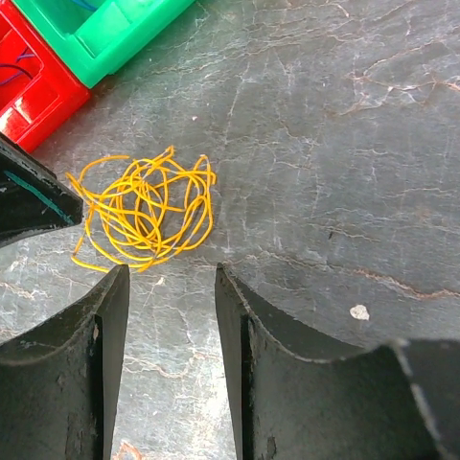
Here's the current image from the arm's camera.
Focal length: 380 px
<question>Check whether the end effector's approach axis comes within 4 centimeters of the green bin at pixel <98, 40>.</question>
<answer>no</answer>
<question>Is the red bin at pixel <28, 107> left or right of the gripper, and by how much (centimetres)? Number only. Count right as positive.</question>
<answer>-9.0</answer>
<question>Please report the distance between the lens and the red bin at pixel <28, 107>. (in centimetres) Number only.</question>
<answer>23.6</answer>
<question>fingertips to the green bin at pixel <98, 40>, forward component along the gripper's axis only (centimetres)? Number only.</question>
<answer>14.3</answer>
